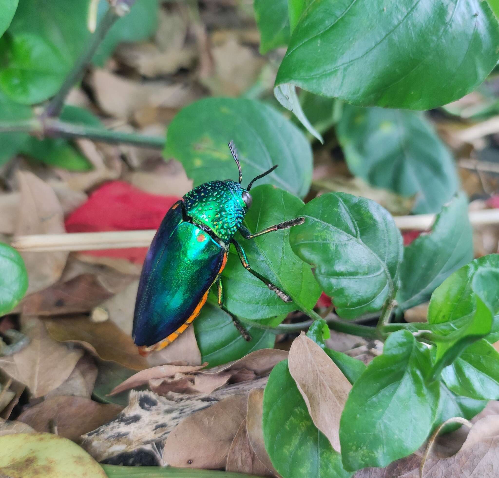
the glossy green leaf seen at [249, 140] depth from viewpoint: 12.3 cm
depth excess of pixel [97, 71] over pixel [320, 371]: 7.2 cm
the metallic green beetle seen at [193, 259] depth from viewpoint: 11.2 cm
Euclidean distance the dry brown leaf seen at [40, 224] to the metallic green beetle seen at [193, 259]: 4.2 cm
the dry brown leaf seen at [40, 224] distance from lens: 12.7 cm
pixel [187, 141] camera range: 12.3 cm
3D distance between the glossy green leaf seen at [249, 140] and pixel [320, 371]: 5.7 cm
